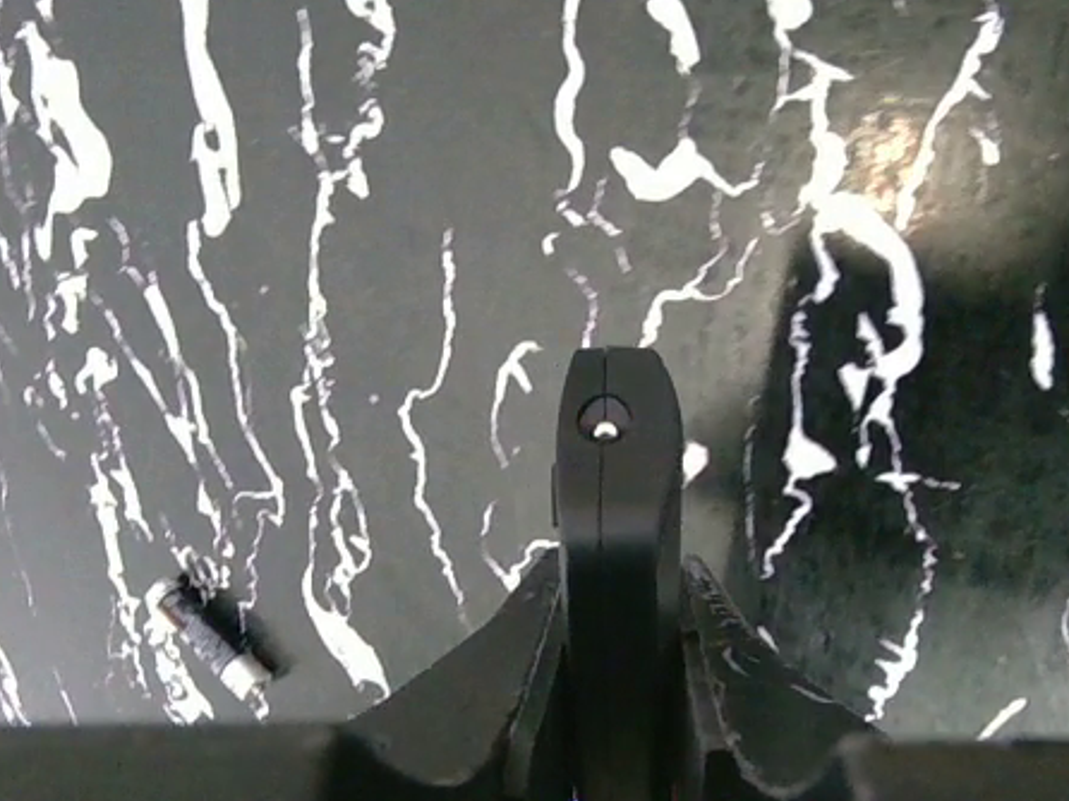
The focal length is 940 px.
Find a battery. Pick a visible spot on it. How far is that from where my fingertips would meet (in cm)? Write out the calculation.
Where the fingertips would meet: pixel (626, 574), depth ≈ 14.9 cm
Battery: pixel (228, 653), depth ≈ 25.8 cm
Forward = object depth − fingertip depth = 25.8 − 14.9 = 10.9 cm
Right of the fingertips ≈ -11.2 cm
Down from the fingertips ≈ 3.6 cm
Distance = √(forward² + right² + down²) = √(10.9² + (-11.2)² + 3.6²) = 16.0 cm
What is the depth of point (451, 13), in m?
0.154
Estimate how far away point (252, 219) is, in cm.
19.8
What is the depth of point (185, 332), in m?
0.225
